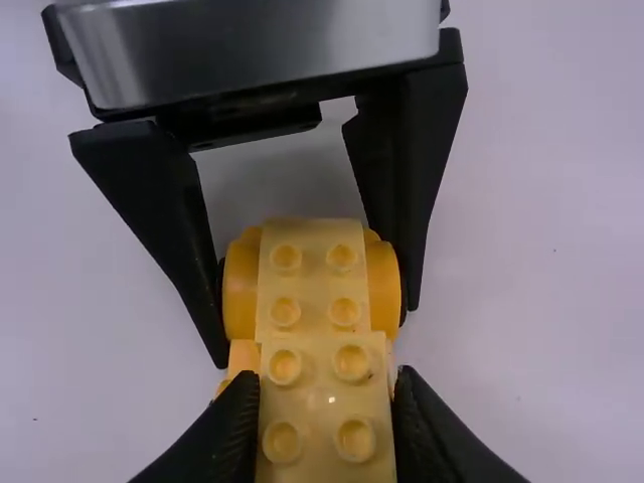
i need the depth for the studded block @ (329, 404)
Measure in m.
0.085 m.
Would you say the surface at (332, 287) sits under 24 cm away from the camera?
Yes.
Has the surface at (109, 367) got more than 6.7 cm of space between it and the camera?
Yes.
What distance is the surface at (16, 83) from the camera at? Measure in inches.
8.0 in.
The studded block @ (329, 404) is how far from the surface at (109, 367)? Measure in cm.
9.3 cm.
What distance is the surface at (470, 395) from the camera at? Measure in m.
0.138 m.
